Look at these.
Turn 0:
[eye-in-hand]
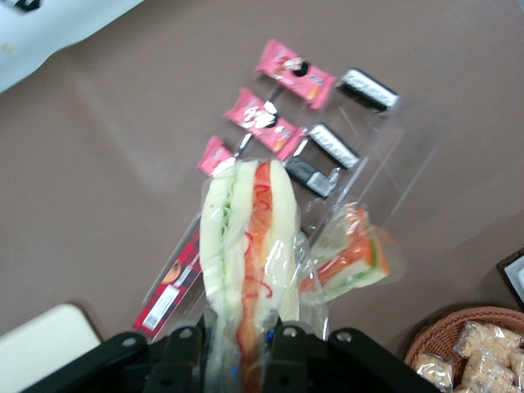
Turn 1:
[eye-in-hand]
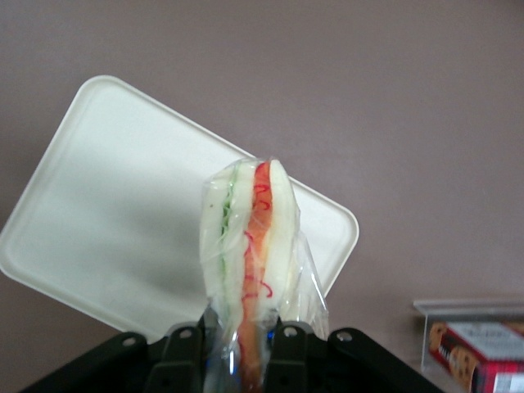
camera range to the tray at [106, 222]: 385 millimeters
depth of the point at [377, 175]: 411 millimeters
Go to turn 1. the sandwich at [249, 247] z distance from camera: 149 millimeters
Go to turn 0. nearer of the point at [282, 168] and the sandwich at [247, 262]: the sandwich at [247, 262]
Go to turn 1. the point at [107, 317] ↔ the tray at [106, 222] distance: 120 millimeters
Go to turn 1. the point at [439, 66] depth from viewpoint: 408 millimeters
